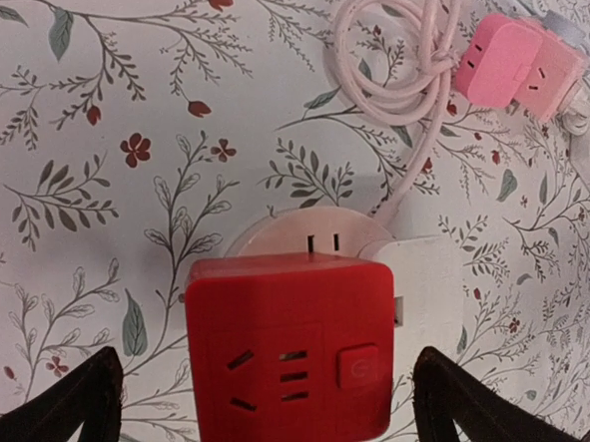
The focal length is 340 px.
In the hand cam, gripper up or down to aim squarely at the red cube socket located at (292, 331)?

Up

